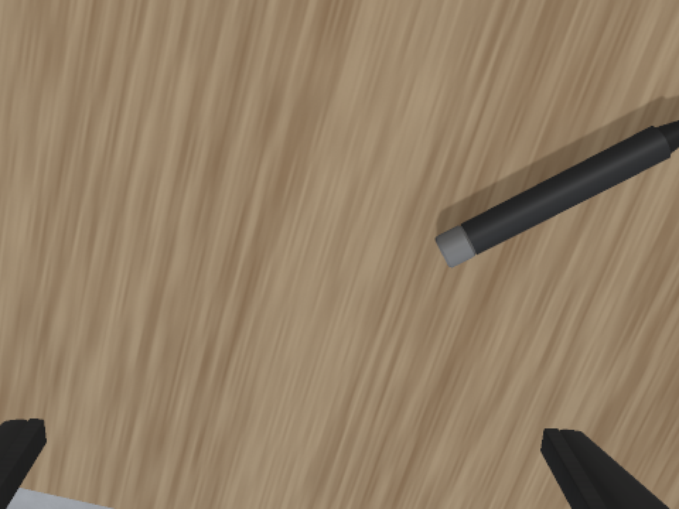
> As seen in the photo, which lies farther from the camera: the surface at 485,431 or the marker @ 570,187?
surface at 485,431
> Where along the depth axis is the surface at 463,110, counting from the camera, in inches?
10.8
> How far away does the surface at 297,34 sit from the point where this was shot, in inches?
10.3
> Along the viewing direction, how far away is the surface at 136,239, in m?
0.287
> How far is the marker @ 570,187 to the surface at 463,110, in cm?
5.2
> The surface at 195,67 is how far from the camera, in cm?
26.5
